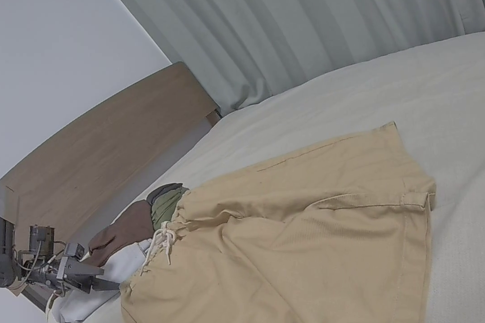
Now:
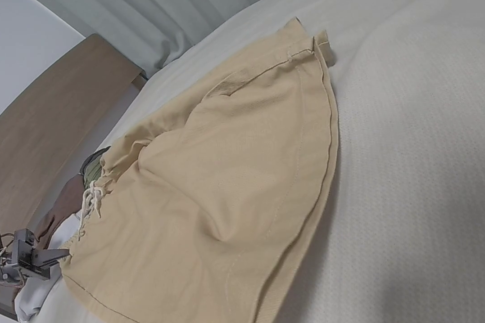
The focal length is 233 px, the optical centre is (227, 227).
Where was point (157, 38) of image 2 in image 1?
[239, 81]
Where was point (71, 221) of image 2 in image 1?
[134, 250]
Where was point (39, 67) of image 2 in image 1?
[124, 80]
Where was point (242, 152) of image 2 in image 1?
[343, 284]
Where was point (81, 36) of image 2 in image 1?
[168, 61]
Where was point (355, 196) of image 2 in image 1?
out of view
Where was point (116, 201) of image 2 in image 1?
[191, 256]
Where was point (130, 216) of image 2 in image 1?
[212, 286]
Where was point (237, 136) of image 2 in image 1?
[340, 264]
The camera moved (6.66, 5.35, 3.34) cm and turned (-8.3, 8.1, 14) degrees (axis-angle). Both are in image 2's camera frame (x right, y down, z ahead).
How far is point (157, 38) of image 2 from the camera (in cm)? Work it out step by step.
Match in image 1: (239, 81)
Lens distortion: too large to triangulate
Depth ≈ 103.6 cm
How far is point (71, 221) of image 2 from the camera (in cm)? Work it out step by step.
Match in image 1: (134, 250)
Lens distortion: too large to triangulate
Depth ≈ 46.3 cm
